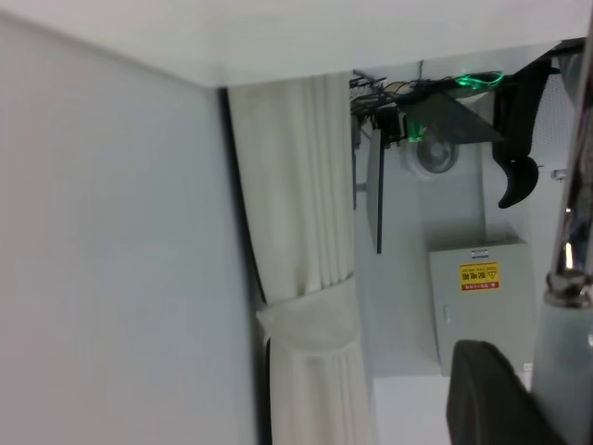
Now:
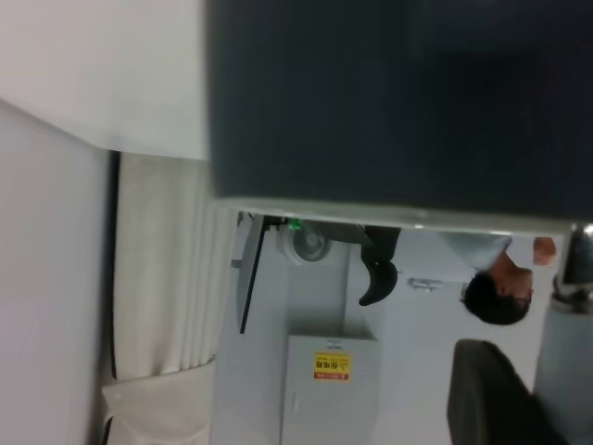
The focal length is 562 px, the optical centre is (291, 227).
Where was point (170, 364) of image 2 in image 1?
[312, 284]
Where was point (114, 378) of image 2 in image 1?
[265, 303]
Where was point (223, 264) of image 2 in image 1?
[344, 182]
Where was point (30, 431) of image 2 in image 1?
[200, 354]
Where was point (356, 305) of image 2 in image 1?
[496, 209]
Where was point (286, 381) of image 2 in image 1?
[434, 296]
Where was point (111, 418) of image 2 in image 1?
[269, 339]
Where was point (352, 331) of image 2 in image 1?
[496, 237]
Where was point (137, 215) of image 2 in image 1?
[254, 148]
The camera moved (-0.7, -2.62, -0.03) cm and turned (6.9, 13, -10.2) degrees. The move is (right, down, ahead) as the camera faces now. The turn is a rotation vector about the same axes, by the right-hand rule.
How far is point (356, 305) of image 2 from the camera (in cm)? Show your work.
Match in image 1: (496, 209)
Lens distortion: small
With the camera's turn undone = (496, 209) rotated by (-6.9, -13, 10.2) degrees = (356, 300)
Shift in y = 300 - 305 = -5 px, too small to triangulate
Depth: about 298.0 cm
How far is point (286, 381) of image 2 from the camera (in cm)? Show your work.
Match in image 1: (434, 296)
Lens distortion: small
With the camera's turn undone = (434, 296) rotated by (-6.9, -13, 10.2) degrees = (286, 376)
Shift in y = 376 - 381 = -5 px, too small to triangulate
Depth: about 300.0 cm
